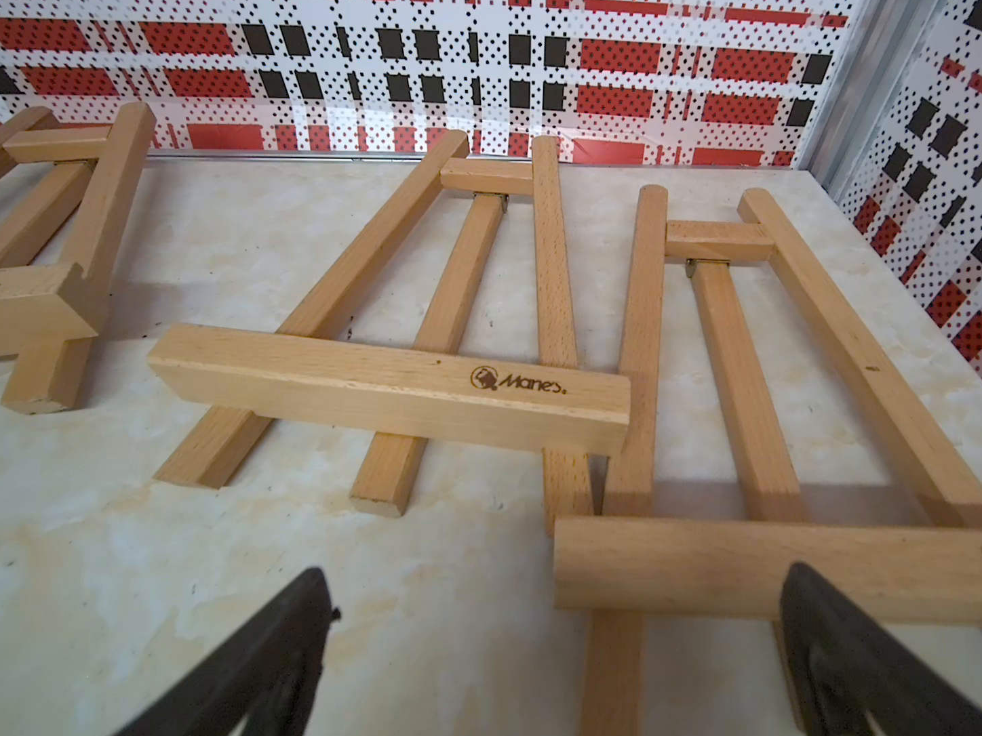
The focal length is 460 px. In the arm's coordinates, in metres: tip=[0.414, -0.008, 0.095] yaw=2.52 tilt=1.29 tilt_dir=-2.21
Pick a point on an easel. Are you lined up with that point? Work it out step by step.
Easel: at (5, 306)
Where the gripper would land, going straight down: (532, 697)
Gap right in the image ≈ -0.233 m
Gap up in the image ≈ 0.114 m
Image right, in the arm's axes = (cos(yaw), sin(yaw)) = (cos(2.52), sin(2.52)) = (-0.813, 0.582)
Image up, in the arm's axes = (-sin(yaw), cos(yaw)) = (-0.582, -0.813)
Move = gap right * image right + gap up * image up = -0.233 * (-0.813, 0.582) + 0.114 * (-0.582, -0.813) = (0.123, -0.228) m
Goal = tip + move = (0.414, -0.008) + (0.123, -0.228) = (0.537, -0.236) m
Length of the move = sqrt(0.123^2 + (-0.228)^2) = 0.259 m
Lined up (within 0.02 m)? 0.259 >= 0.02, so no
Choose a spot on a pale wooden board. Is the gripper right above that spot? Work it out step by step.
Pale wooden board: at (981, 577)
Where the gripper would land, going straight down: (532, 697)
Gap right in the image ≈ 0.133 m
Gap up in the image ≈ 0.020 m
Image right, in the arm's axes = (cos(yaw), sin(yaw)) = (cos(2.52), sin(2.52)) = (-0.813, 0.582)
Image up, in the arm's axes = (-sin(yaw), cos(yaw)) = (-0.582, -0.813)
Move = gap right * image right + gap up * image up = 0.133 * (-0.813, 0.582) + 0.020 * (-0.582, -0.813) = (-0.120, 0.061) m
Goal = tip + move = (0.414, -0.008) + (-0.120, 0.061) = (0.294, 0.053) m
Length of the move = sqrt((-0.120)^2 + 0.061^2) = 0.135 m
Lined up (within 0.02 m)? 0.135 >= 0.02, so no
